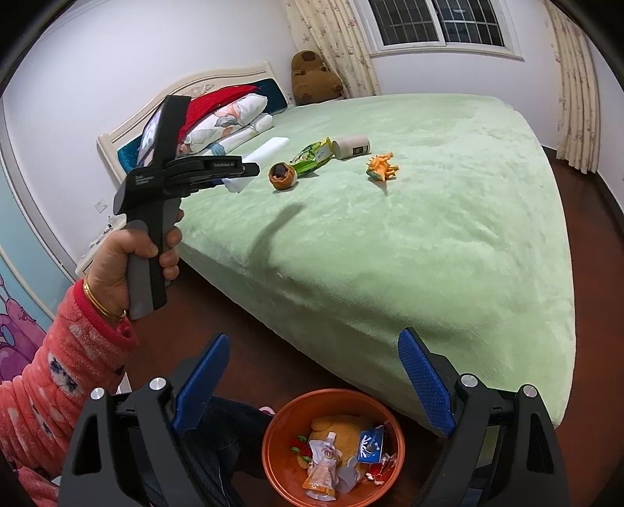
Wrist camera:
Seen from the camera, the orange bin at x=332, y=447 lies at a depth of 0.404 m.
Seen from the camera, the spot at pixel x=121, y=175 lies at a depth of 1.182 m.
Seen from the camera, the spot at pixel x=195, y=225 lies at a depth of 0.526 m.
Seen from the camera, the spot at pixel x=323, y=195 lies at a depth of 0.380 m.
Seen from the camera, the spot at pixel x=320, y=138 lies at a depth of 0.726 m.
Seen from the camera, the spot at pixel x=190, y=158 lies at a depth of 0.174 m.
